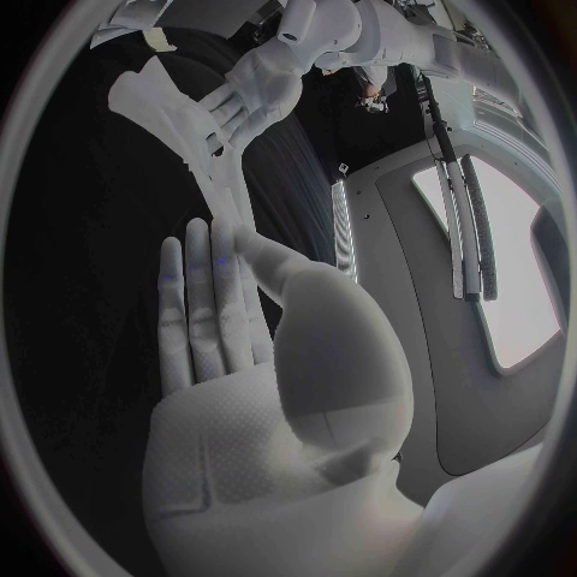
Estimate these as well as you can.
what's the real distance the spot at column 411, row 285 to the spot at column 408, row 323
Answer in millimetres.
286
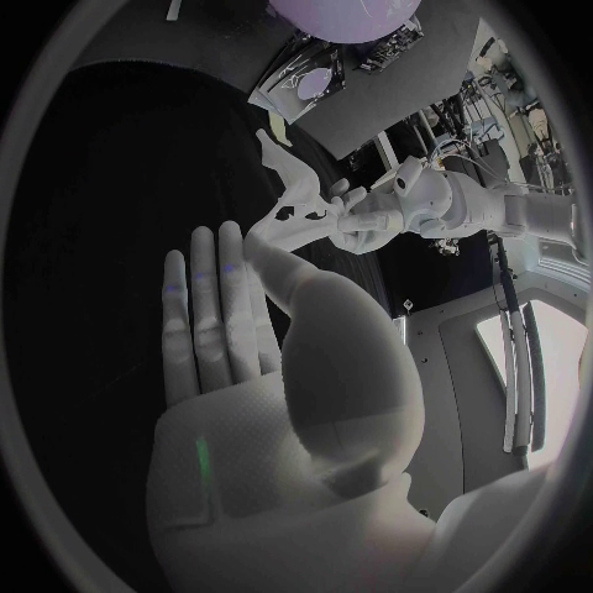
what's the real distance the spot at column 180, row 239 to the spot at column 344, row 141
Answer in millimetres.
617
